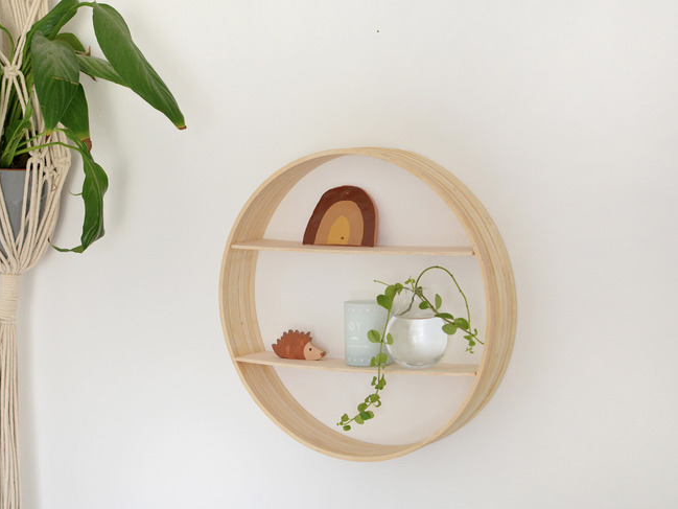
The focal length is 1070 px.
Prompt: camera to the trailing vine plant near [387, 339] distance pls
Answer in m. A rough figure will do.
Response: 1.5 m.

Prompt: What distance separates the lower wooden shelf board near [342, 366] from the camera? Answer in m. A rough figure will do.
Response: 1.5 m.

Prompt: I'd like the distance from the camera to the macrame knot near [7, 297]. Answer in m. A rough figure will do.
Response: 1.7 m.

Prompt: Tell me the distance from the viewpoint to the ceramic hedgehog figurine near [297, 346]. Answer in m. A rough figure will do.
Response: 1.6 m.

